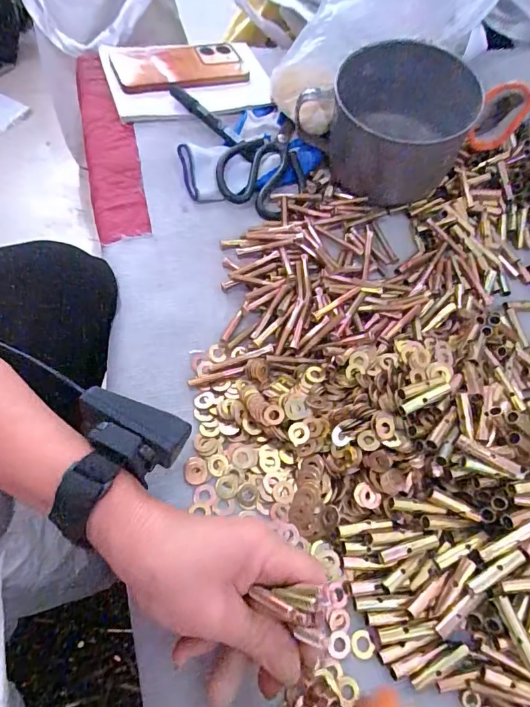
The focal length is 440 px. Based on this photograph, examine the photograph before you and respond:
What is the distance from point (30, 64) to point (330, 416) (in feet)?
3.951

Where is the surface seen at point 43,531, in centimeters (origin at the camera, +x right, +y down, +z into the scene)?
(-17.1, 13.8, 34.4)

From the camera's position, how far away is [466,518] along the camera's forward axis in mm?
319

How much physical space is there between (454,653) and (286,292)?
0.294 meters

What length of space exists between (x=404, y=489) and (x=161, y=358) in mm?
219

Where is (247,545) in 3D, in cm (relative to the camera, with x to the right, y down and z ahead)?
(-1.0, 10.7, 24.8)

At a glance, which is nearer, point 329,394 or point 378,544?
point 378,544

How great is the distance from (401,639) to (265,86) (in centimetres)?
57.2

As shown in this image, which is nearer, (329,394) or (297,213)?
(329,394)

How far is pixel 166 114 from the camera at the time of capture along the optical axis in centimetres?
51.6

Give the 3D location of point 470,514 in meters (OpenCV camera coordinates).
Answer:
(0.147, 0.115, 0.319)

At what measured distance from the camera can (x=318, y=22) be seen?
0.431m

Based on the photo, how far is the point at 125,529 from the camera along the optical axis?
0.813ft

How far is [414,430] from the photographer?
330 mm

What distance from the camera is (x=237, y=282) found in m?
0.414

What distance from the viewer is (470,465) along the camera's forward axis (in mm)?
313

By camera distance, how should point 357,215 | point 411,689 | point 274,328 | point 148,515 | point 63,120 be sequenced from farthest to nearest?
point 63,120
point 357,215
point 274,328
point 411,689
point 148,515

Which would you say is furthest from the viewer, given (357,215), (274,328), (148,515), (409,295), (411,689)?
(357,215)

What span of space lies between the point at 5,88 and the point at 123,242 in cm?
96.1

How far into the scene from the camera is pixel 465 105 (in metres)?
0.451

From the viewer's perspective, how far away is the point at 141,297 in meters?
0.396

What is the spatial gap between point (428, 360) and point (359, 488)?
118 mm
